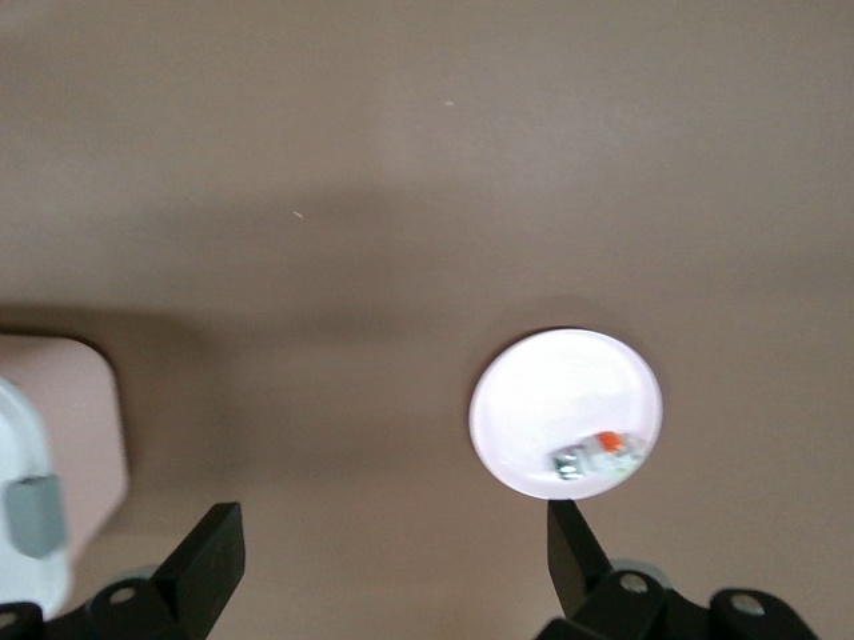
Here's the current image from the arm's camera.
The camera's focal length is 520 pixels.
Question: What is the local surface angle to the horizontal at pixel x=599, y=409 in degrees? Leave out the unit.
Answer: 1

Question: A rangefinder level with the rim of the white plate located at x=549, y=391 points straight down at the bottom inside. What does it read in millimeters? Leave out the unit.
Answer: 12

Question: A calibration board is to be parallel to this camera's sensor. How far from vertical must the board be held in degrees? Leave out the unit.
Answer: 75

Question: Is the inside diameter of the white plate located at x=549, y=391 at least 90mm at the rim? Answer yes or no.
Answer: Yes

